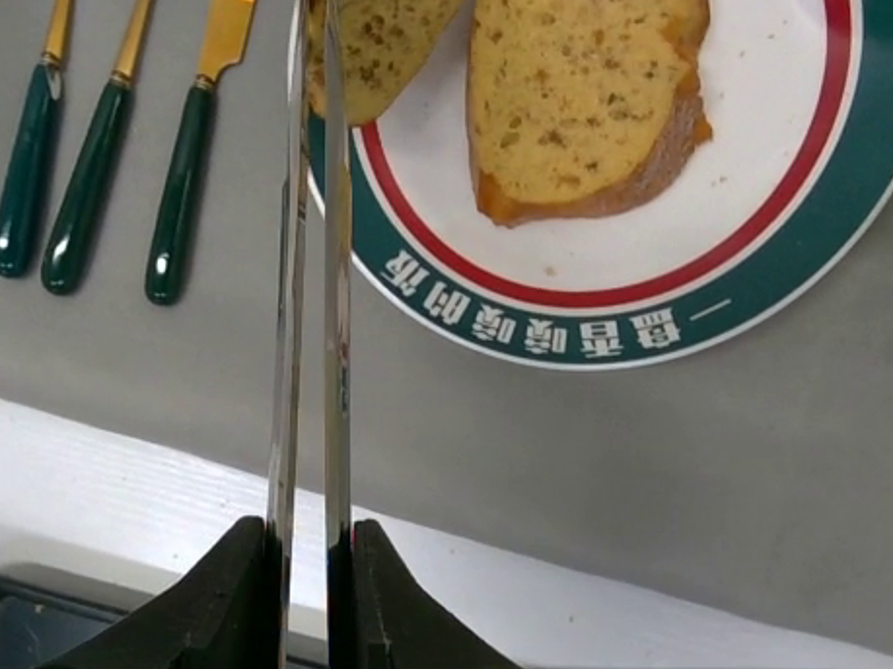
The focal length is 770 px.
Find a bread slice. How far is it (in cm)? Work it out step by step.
Location: (586, 111)
Opposite edges: (467, 101), (701, 101)
Size in pixels = 701 − 467 = 234 px
True size ≈ 7.4 cm
Distance = focal length × true size ÷ size in pixels = 770 × 7.4 ÷ 234 = 24.4 cm
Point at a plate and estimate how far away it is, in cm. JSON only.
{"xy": [820, 65], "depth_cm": 24.2}
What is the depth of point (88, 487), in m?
0.33
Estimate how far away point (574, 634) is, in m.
0.30
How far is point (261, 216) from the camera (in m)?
0.29
